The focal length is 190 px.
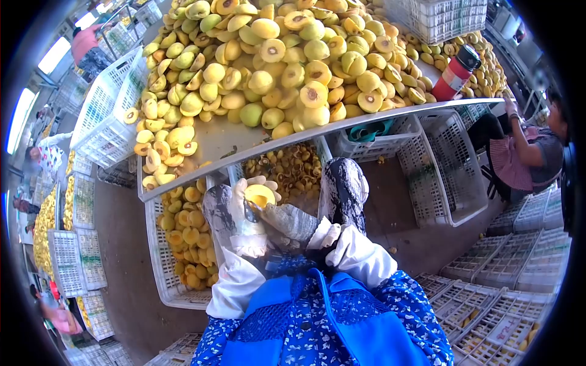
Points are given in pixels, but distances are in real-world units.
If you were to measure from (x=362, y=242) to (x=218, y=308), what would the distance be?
30.3 centimetres

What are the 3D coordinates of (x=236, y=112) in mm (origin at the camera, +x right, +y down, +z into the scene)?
(-158, -223, 496)

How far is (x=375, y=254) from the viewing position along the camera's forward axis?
319mm

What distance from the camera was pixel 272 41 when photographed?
1.091ft

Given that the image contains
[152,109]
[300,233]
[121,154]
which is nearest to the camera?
[300,233]

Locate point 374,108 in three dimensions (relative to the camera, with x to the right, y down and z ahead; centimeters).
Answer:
(21.5, -21.2, 41.9)

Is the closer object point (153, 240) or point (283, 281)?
point (283, 281)

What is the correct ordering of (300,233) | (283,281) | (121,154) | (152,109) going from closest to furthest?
(283,281) → (300,233) → (152,109) → (121,154)

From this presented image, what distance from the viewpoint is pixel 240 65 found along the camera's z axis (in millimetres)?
420

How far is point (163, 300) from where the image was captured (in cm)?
54.1

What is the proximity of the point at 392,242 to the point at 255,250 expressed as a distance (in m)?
0.73

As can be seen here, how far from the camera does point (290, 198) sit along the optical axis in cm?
69.6

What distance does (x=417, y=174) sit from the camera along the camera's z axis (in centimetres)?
76.1

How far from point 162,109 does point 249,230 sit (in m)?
0.47

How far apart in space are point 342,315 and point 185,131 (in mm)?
583

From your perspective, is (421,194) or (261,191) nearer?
(261,191)

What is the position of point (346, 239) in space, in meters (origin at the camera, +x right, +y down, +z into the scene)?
(0.100, 0.090, 0.321)

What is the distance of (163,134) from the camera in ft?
1.53

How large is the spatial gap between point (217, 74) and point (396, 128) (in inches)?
30.66

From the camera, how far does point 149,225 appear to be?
24.13 inches

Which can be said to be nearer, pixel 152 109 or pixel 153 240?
pixel 152 109

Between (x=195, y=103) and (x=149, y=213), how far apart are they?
513 millimetres

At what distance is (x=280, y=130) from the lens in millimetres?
470
